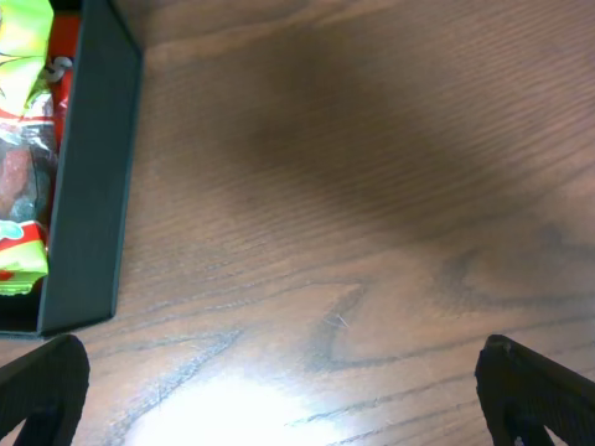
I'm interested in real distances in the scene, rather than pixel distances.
[INFO] point [201, 125] to point [382, 359] straight line: 193 mm
[INFO] point [382, 359] camera distance: 257 mm
[INFO] point [363, 288] / point [22, 135] distance: 205 mm
[INFO] depth of point [56, 145]: 187 mm
